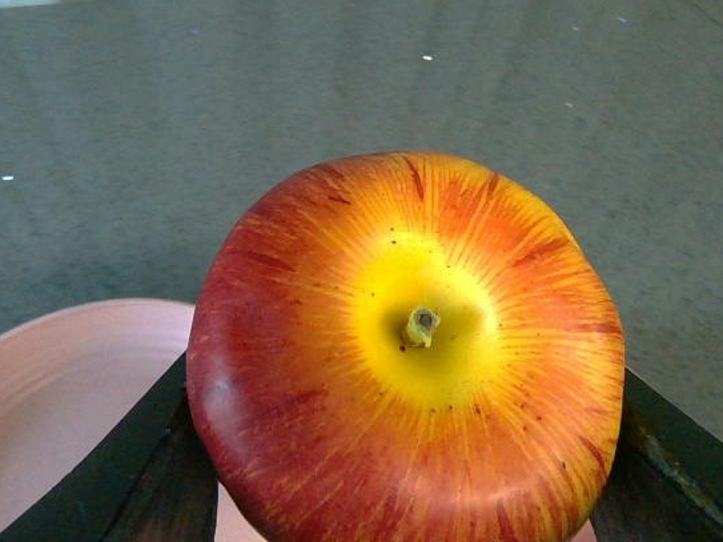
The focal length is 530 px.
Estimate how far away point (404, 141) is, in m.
0.385
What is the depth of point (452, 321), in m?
0.075
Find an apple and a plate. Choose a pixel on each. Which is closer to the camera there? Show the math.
Apple: pixel (405, 348), depth ~ 7.3 cm
Plate: pixel (5, 422), depth ~ 23.4 cm
Depths: 7.3 < 23.4
Closer to the camera: apple
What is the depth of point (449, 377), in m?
0.071
